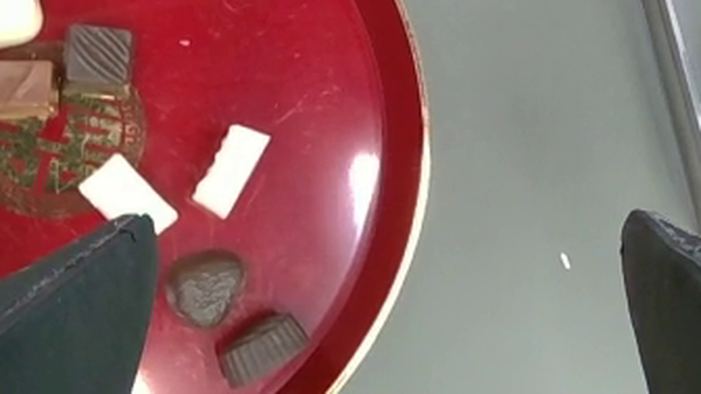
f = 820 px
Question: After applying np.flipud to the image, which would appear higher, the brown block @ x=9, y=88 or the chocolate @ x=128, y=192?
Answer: the chocolate

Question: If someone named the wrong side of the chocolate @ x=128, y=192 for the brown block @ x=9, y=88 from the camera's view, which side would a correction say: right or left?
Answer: left

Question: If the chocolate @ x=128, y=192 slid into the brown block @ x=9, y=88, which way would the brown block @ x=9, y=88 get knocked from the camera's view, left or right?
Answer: left

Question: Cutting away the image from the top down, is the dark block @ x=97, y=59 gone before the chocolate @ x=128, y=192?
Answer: yes

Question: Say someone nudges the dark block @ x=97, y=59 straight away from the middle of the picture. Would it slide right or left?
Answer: left

